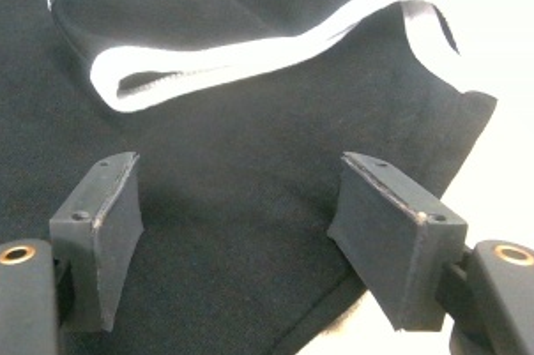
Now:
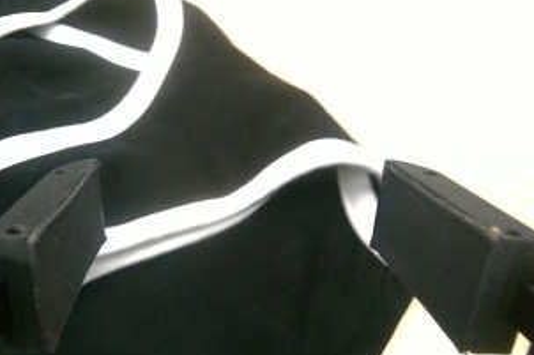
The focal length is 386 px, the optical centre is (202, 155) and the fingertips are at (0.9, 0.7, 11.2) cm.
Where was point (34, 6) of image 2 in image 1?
out of view
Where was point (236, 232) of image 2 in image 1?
[312, 64]
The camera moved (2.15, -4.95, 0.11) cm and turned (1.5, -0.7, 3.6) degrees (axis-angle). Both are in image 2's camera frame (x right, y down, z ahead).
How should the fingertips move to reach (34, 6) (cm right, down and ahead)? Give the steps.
Same point in image 1: out of view, so can't triangulate
Estimated depth ≈ 19.8 cm
Right of the camera = (x - centre x) * depth / focal length = (34 - 202) * 19.8 / 386 = -8.6 cm
Down from the camera = (y - centre y) * depth / focal length = (6 - 155) * 19.8 / 386 = -7.6 cm
Offset = (right, down, depth) - fingertips = (-8.6, -7.6, 19.8) - (0.9, 0.7, 11.2) = (-9.5, -8.3, 8.6) cm
Would closing now pinch that exact spot? no
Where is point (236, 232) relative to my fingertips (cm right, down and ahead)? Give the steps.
Same point in image 1: (312, 64)
Lens distortion: small
With the camera's turn undone = (312, 64) rotated by (-1.5, 0.7, -3.6) degrees = (311, 67)
Shift in y = 67 - 232 = -165 px
Pixels from centre = 67 - 155 = -88 px
Depth = (focal length * move down - pixels from centre * move ahead) / shift = (386 * (-4.95) - (-88) * 0.11) / (-165) = (-1910.7 - (-9.68)) / (-165) = -1901.02 / (-165) = 11.5 cm
Right of the camera = (x - centre x) * depth / focal length = (236 - 202) * 11.5 / 386 = 1.0 cm
Down from the camera = (y - centre y) * depth / focal length = (232 - 155) * 11.5 / 386 = 2.3 cm
Offset = (right, down, depth) - fingertips = (1.0, 2.3, 11.5) - (0.9, 0.7, 11.2) = (0.1, 1.6, 0.3) cm
Would closing now pinch that exact spot? maybe
